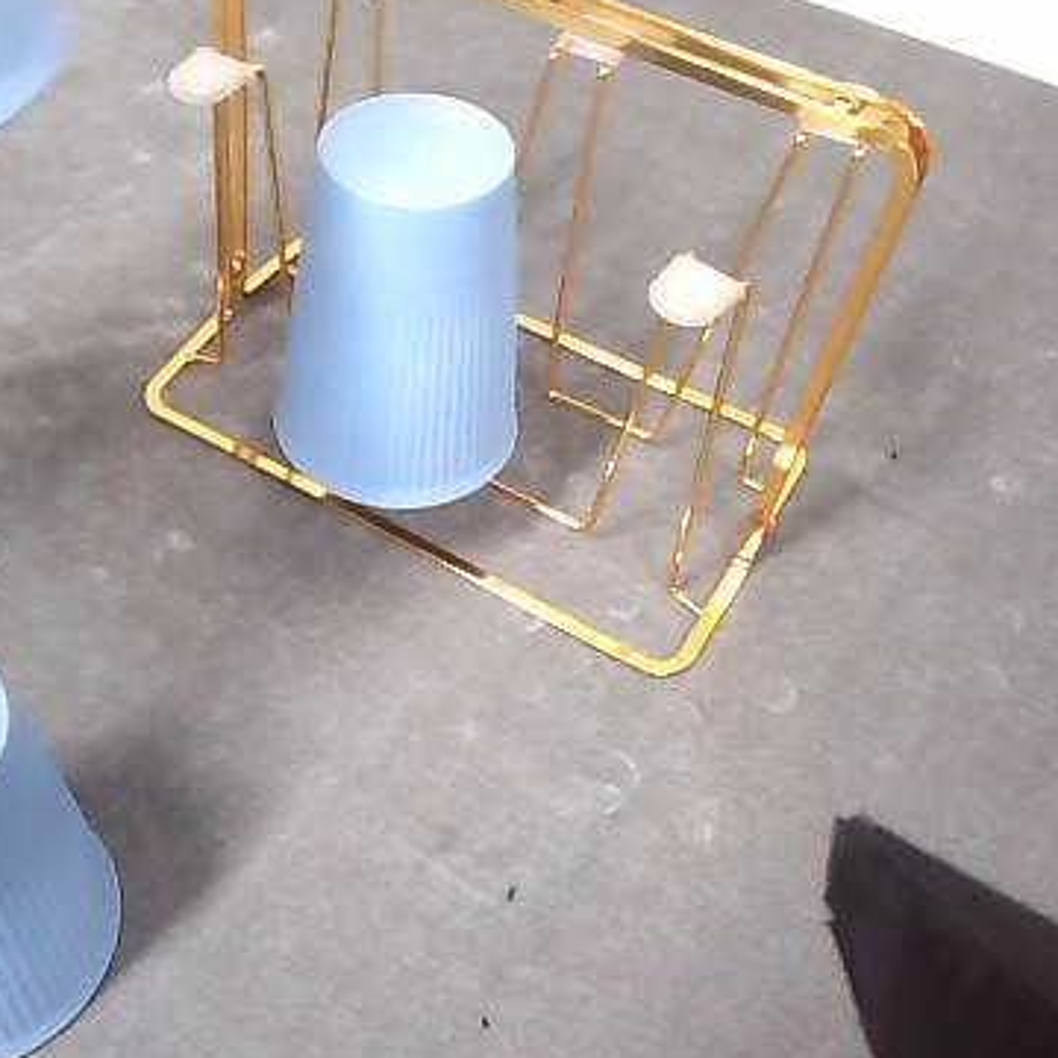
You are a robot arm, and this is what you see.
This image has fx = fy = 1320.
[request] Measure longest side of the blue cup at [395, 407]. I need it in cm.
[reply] The true length of the blue cup at [395, 407], not its pixel size, is 12.5 centimetres.
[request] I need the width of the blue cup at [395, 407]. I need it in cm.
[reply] Side to side, the width of the blue cup at [395, 407] is about 6.7 centimetres.
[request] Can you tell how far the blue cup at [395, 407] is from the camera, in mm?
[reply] The z-distance from the camera to the blue cup at [395, 407] is 403 millimetres.
